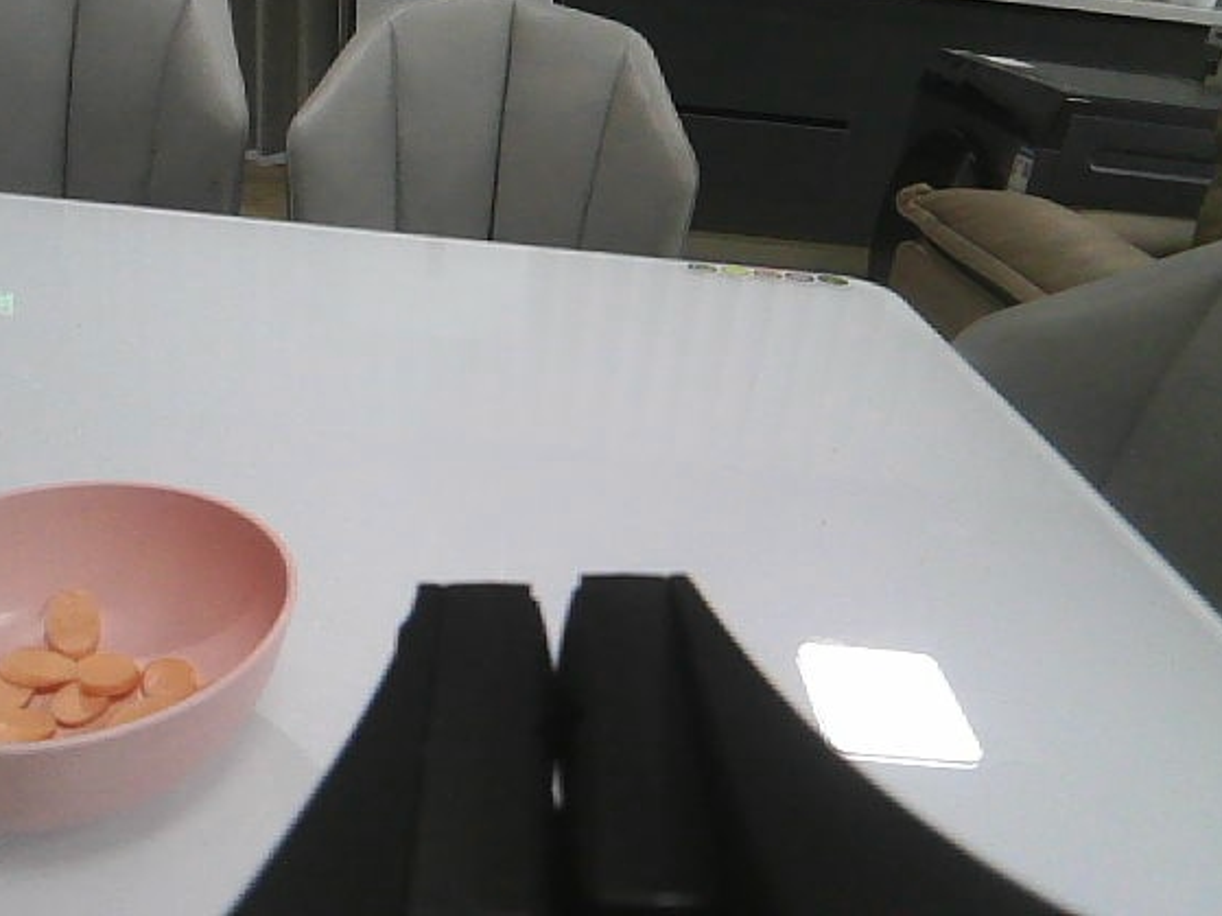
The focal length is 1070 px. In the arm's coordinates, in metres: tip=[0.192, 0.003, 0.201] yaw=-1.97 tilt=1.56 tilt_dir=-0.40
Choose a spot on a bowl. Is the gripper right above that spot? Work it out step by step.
Bowl: pixel (189, 576)
Where the gripper would land: (556, 662)
Error right in the image ≈ -0.120 m
Error up in the image ≈ 0.241 m
Image right, in the arm's axes = (cos(yaw), sin(yaw)) = (cos(-1.97), sin(-1.97)) = (-0.389, -0.921)
Image up, in the arm's axes = (-sin(yaw), cos(yaw)) = (0.921, -0.389)
Move = error right · image right + error up · image up = -0.120 · (-0.389, -0.921) + 0.241 · (0.921, -0.389) = (0.269, 0.017) m
Goal = tip + move = (0.192, 0.003) + (0.269, 0.017) = (0.461, 0.020) m
Distance to move = √(0.269² + 0.017²) = 0.270 m
Lined up (within 0.02 m)? 0.270 ≥ 0.02, so no
